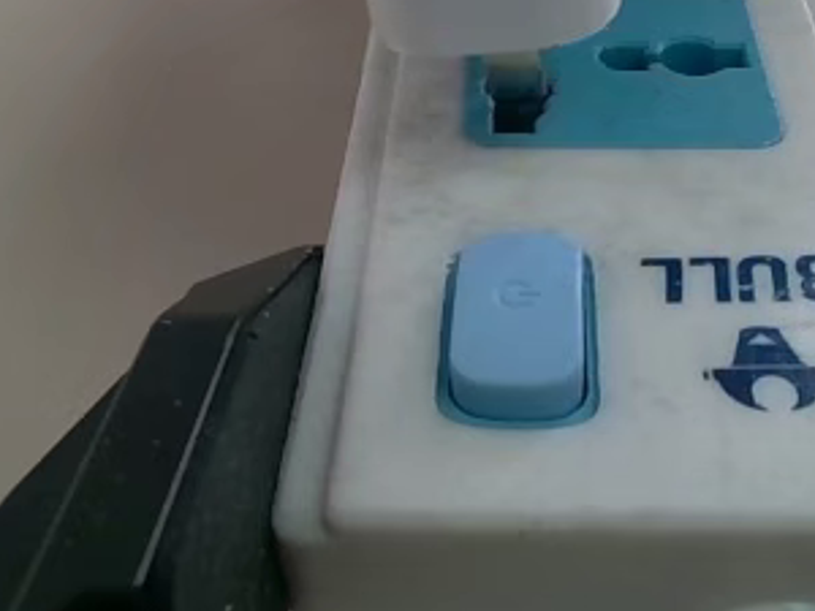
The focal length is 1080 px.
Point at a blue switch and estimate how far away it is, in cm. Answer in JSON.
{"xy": [514, 343], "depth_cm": 8.7}
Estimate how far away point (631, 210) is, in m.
0.102
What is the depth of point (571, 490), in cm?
8.0
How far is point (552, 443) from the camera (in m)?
0.083
